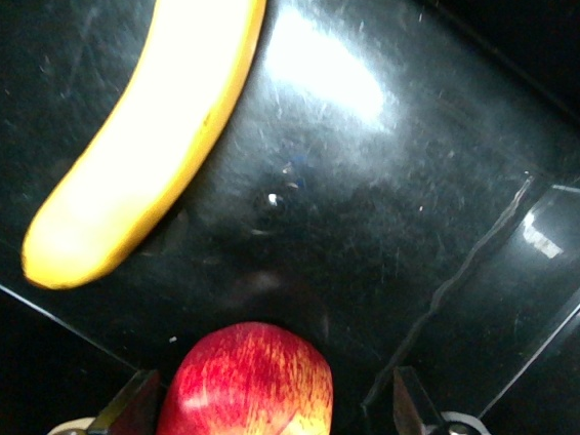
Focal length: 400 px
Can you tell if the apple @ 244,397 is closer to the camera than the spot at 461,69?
Yes.

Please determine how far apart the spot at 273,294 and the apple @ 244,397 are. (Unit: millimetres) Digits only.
61

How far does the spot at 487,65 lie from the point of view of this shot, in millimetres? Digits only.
167

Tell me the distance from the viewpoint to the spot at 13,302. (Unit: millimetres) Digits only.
197

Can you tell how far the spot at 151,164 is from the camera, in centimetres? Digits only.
14.5

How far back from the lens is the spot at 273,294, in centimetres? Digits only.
19.3

